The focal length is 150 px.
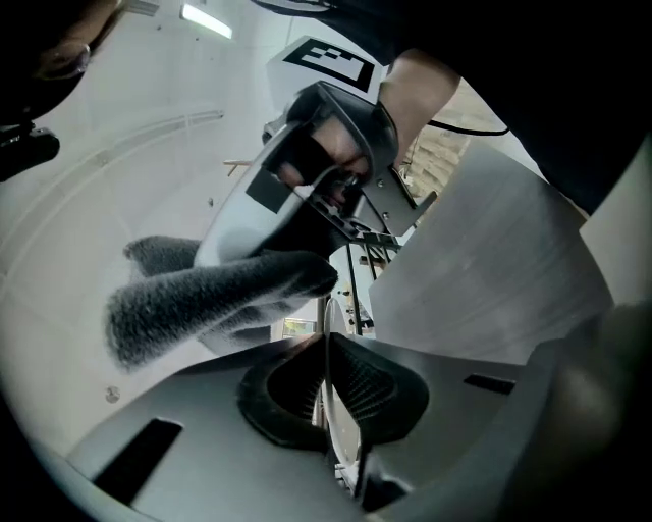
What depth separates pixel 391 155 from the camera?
9.3 cm

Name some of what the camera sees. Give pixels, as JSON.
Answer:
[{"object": "plate", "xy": [326, 342]}, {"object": "cloth", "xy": [205, 297]}]

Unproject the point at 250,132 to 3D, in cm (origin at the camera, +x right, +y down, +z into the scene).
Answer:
(-171.0, -283.1, 268.7)

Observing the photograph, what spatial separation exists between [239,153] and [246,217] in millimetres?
4324

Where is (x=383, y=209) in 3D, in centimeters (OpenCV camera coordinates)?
(4.5, -3.8, 11.4)

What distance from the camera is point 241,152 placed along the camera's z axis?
299.7 cm

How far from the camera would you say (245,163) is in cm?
81.1

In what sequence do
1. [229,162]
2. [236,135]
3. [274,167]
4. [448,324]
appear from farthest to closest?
1. [236,135]
2. [229,162]
3. [448,324]
4. [274,167]

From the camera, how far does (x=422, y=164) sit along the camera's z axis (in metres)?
1.432

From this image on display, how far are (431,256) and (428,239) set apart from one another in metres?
0.063

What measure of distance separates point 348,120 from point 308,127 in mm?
27

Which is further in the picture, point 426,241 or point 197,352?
point 197,352

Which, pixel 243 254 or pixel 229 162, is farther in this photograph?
pixel 229 162

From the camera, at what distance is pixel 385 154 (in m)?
0.090

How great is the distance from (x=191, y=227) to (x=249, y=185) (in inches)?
152.44

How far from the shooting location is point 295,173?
0.091 meters

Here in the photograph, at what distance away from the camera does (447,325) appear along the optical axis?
13.21 inches

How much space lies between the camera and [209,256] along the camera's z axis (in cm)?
8.8
